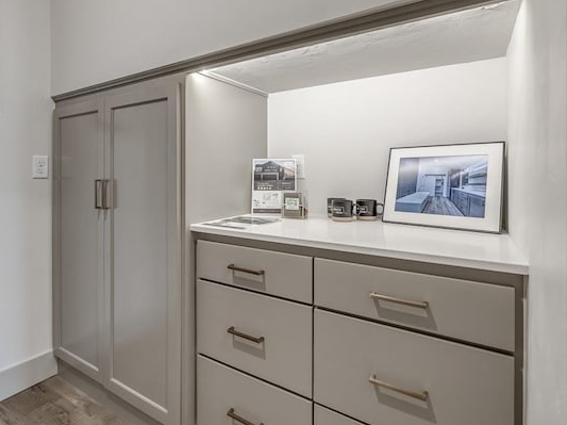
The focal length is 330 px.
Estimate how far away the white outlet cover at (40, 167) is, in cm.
192.7
